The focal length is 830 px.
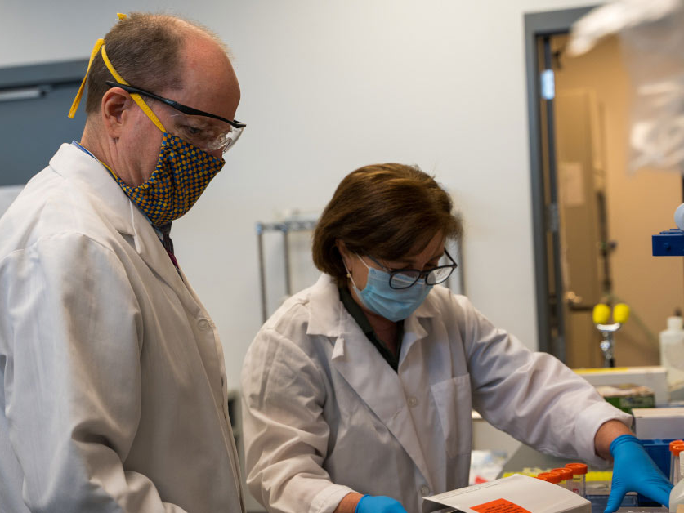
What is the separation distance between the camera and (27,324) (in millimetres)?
938

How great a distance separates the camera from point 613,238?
16.7ft

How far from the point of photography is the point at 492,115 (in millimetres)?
3369

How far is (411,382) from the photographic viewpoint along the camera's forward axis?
1595 mm

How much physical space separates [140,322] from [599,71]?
15.1ft

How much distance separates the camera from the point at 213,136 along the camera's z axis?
1.19m

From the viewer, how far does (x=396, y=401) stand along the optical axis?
1.55 m

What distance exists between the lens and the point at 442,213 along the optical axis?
155 centimetres

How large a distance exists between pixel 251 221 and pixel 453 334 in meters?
2.01

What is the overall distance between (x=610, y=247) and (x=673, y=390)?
2.91 m

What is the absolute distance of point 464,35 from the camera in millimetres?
3371

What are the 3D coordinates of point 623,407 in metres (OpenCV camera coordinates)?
(0.63, 0.34, 1.89)

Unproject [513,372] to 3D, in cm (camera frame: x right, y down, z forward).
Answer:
(34, 23, 167)

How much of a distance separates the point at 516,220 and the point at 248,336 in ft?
4.10

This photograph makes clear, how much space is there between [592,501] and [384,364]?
1.50 ft

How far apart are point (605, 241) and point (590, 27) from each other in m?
4.57

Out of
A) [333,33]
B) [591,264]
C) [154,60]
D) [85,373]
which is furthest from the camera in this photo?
[591,264]

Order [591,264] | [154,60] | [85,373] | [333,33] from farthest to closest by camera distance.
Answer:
[591,264]
[333,33]
[154,60]
[85,373]

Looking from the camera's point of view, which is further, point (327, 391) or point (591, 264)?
point (591, 264)

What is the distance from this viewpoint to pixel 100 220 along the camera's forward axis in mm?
1056

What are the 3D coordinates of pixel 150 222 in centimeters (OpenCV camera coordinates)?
(-28, -5, 121)

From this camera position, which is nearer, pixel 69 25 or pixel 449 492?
pixel 449 492

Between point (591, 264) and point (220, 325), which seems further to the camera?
point (591, 264)
